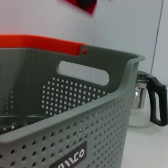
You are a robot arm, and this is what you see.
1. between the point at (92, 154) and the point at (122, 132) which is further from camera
point at (122, 132)
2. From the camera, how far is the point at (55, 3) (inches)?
21.5
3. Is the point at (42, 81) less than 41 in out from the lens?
Yep.
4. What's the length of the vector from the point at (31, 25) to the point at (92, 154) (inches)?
12.3
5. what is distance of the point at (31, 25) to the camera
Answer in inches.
20.1
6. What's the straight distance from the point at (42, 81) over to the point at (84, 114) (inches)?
9.9
